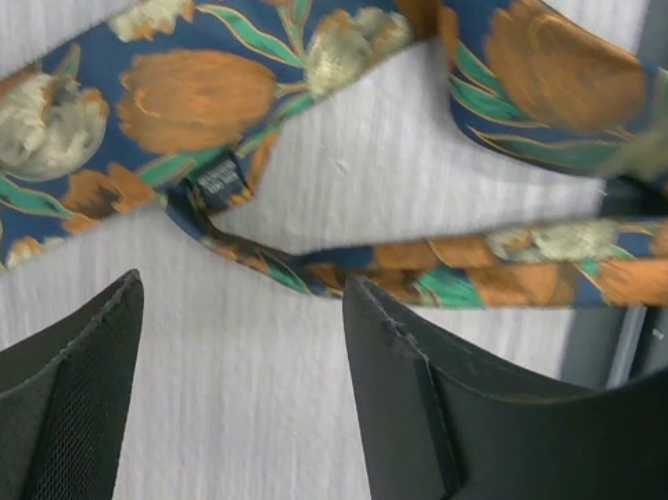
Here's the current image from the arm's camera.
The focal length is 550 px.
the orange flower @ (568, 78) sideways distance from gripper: Right by 11 centimetres
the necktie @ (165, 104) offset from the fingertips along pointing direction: 9 centimetres
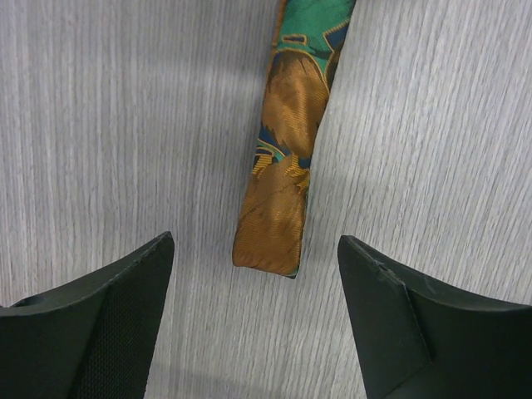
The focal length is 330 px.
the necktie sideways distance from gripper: Right by 2 centimetres
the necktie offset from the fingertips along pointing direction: 6 centimetres
